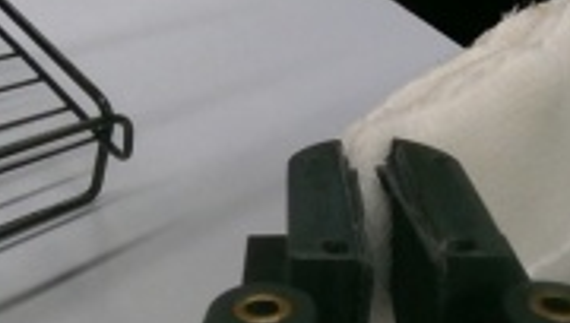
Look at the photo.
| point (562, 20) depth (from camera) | 157 mm |
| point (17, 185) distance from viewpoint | 256 mm |
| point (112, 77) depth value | 322 mm |
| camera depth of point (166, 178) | 280 mm |
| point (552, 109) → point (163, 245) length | 151 mm |
